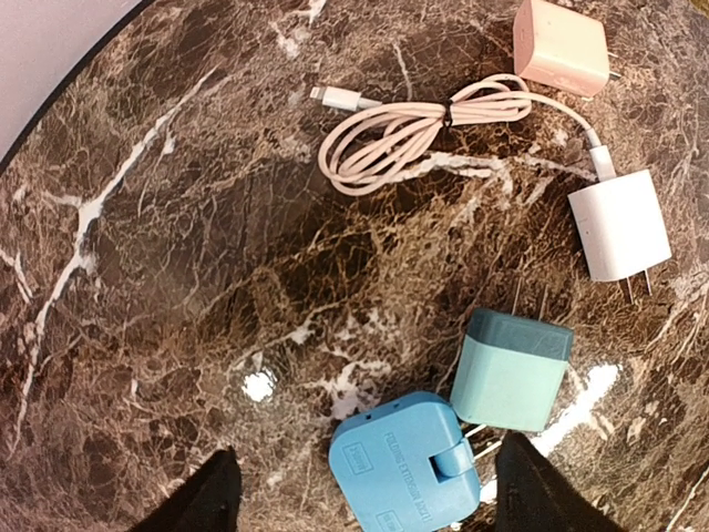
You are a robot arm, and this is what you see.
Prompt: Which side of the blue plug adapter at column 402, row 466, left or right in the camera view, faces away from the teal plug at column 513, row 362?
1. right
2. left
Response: 2

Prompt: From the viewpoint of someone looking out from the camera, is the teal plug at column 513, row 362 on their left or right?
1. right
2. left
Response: 1

